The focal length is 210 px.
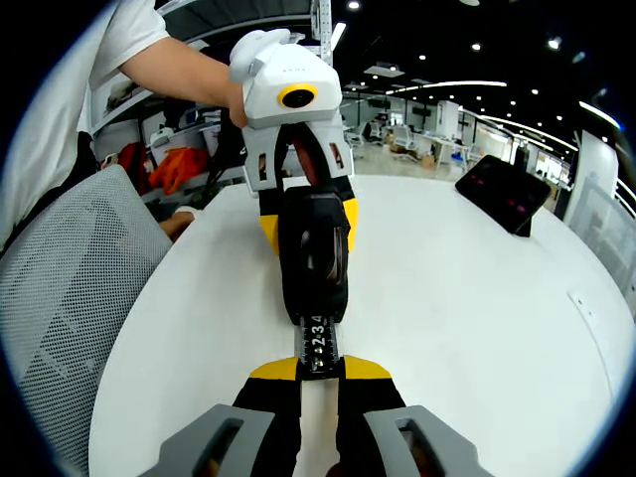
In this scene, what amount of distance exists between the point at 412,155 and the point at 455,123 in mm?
1851

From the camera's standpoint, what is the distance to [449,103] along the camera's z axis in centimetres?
347.0

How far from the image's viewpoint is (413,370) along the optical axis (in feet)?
0.38

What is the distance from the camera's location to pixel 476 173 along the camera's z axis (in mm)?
379

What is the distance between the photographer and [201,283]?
0.19 metres

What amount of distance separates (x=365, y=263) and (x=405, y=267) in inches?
1.68

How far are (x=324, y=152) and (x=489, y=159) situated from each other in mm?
466

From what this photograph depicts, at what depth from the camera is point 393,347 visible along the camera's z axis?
0.439 ft

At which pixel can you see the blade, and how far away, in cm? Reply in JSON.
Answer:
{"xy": [318, 344], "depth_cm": 12.1}

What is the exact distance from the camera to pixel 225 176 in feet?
3.02

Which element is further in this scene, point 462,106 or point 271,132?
point 462,106

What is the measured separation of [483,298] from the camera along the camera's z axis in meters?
0.16

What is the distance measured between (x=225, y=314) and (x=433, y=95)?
6242mm

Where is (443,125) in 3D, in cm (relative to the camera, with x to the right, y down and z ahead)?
(305.9, -317.0, 387.8)

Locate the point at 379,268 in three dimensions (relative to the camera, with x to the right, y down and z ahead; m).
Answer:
(0.058, 0.016, 0.203)

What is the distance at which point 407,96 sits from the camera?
4.02 meters

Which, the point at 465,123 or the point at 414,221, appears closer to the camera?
the point at 414,221

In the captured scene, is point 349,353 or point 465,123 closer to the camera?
point 349,353
